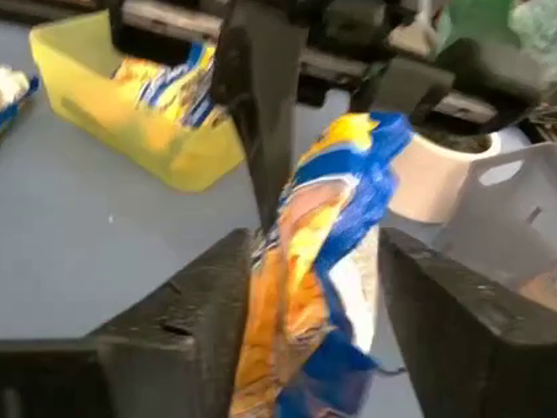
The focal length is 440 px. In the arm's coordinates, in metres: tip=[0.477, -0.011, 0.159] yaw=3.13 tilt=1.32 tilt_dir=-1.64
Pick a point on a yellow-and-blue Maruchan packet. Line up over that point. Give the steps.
Yellow-and-blue Maruchan packet: at (306, 367)
Going straight down, the gripper lands at: (325, 258)
Offset right in the image ≈ -0.001 m
Offset up in the image ≈ -0.019 m
Image right, in the arm's axes = (cos(yaw), sin(yaw)) = (cos(3.13), sin(3.13)) = (-1.000, 0.012)
Image up, in the arm's axes = (-sin(yaw), cos(yaw)) = (-0.012, -1.000)
Move = offset right * image right + offset up * image up = -0.001 * (-1.000, 0.012) + (-0.019) * (-0.012, -1.000) = (0.001, 0.019) m
New position = tip + move = (0.477, -0.011) + (0.001, 0.019) = (0.478, 0.008) m
Distance to move = sqrt(0.001^2 + 0.019^2) = 0.019 m
Lined up before moving (within 0.02 m)? 0.019 < 0.02, so yes
